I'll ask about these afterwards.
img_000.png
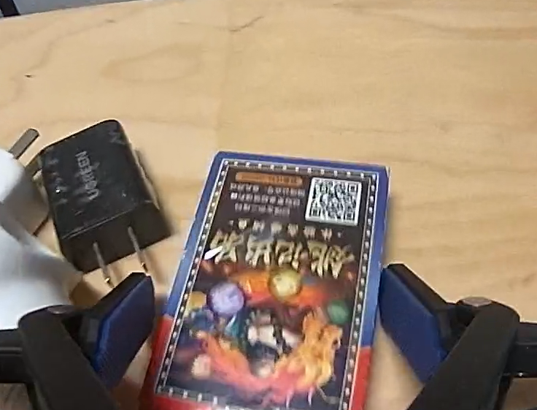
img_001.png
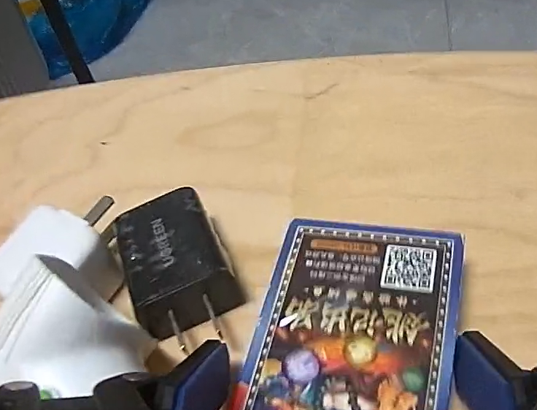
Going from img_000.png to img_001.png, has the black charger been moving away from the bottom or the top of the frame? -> the top
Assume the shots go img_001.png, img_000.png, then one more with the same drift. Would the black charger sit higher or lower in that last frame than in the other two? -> higher
